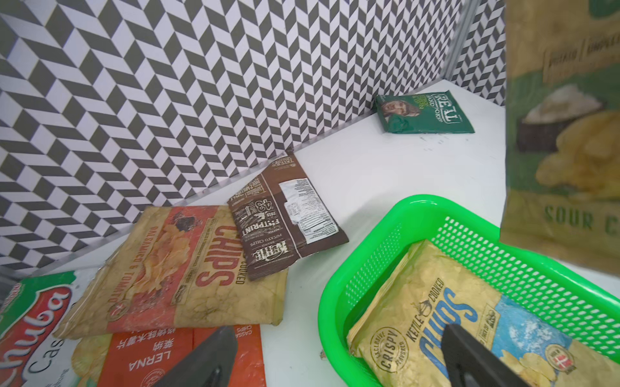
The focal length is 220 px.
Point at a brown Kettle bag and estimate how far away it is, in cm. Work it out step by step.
Pixel: (285, 218)
Edges: (238, 232), (319, 197)
Span in the image = sqrt((319 - 238)^2 + (232 - 197)^2) = 88 px
Physical span ≈ 15.5 cm
Depth = focal length * physical span / span in the image = 220 * 15.5 / 88 = 38.8 cm
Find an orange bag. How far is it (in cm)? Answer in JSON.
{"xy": [168, 355], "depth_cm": 27.5}
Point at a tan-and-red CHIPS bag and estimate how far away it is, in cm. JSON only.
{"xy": [184, 268], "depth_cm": 32.7}
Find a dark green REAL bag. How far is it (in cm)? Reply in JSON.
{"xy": [422, 112], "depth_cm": 59.3}
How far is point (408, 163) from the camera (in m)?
0.511
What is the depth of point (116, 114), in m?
0.320
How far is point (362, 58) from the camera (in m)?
0.520
